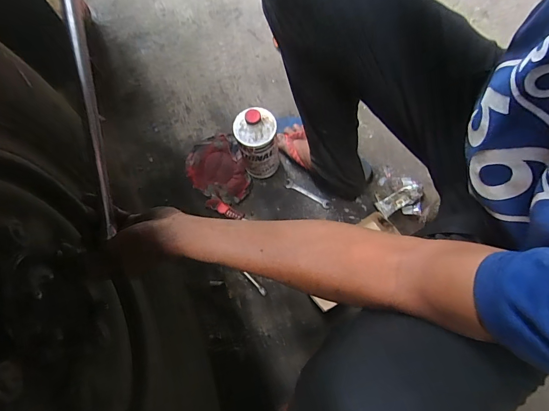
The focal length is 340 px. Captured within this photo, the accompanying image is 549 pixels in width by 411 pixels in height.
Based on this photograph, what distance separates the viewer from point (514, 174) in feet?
1.001

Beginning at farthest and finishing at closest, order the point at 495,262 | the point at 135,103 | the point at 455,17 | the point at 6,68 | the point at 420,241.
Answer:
the point at 135,103
the point at 455,17
the point at 6,68
the point at 420,241
the point at 495,262

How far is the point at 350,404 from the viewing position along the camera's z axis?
0.259m

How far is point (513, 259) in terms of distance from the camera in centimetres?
24.3

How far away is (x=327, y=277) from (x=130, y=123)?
0.745m

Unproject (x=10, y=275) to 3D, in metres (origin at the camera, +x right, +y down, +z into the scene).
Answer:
(-0.246, 0.065, 0.319)

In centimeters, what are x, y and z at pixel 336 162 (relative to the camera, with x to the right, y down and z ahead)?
(12.7, -8.8, 69.7)

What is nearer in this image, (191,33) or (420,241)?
(420,241)

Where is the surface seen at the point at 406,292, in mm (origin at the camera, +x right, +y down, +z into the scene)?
(117, 77, 305)

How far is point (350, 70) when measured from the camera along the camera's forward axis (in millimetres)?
499

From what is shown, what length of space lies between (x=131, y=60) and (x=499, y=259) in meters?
1.014

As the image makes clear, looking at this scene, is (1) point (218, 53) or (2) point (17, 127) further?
(1) point (218, 53)

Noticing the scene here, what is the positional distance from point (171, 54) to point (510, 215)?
925 mm

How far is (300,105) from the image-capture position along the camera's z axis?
0.589m

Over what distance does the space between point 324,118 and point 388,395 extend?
1.486 feet

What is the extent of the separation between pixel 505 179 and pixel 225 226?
0.908 ft

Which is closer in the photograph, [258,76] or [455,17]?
[455,17]

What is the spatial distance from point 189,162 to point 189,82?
240 mm

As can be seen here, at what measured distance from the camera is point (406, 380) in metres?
0.265

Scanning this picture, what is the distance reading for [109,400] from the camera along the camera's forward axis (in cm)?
39.4

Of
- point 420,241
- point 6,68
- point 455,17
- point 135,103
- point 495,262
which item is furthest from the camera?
point 135,103

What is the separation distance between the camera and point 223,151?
0.843m

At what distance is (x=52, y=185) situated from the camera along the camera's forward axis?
1.466 feet
